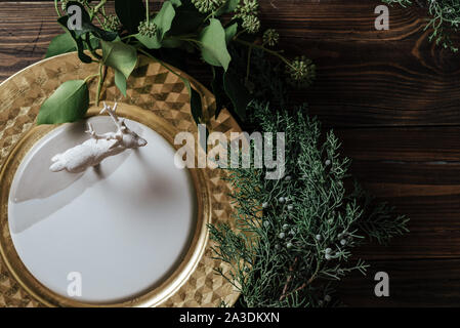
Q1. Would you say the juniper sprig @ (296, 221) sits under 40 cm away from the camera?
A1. no

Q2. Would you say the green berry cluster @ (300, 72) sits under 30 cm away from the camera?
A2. no

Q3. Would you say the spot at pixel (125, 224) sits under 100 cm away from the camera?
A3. yes

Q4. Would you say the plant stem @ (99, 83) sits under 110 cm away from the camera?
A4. yes

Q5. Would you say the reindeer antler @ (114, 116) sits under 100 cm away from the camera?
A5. yes

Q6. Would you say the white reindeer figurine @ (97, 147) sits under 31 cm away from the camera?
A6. no

